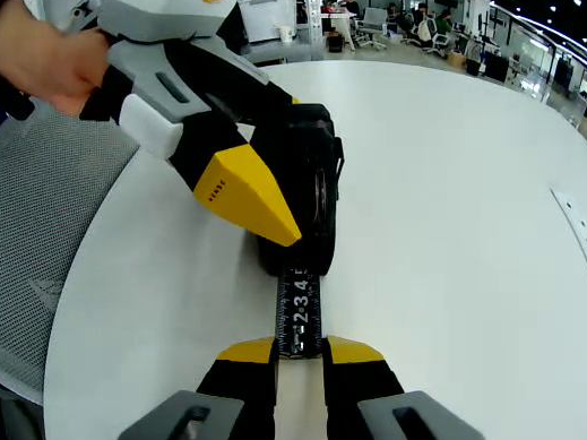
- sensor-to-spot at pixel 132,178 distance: 25.3 cm.
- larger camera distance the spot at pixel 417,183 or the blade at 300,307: The spot at pixel 417,183.
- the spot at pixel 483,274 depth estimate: 13.0 cm.
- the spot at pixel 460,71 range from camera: 283.8 cm.
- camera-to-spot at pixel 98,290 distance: 15.5 cm.
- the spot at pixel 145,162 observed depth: 27.1 cm.
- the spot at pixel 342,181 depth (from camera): 20.1 cm.
